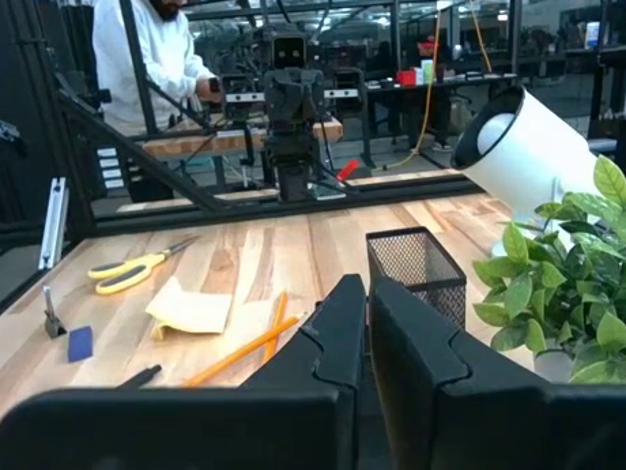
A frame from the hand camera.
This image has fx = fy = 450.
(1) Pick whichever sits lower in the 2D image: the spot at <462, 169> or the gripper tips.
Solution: The gripper tips.
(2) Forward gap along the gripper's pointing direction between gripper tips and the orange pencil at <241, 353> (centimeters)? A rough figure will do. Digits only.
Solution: 24
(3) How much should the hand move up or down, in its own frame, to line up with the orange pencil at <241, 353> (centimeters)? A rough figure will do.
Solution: down: 20
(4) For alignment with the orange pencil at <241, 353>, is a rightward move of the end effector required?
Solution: No.
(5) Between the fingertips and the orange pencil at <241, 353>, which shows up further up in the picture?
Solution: The fingertips.
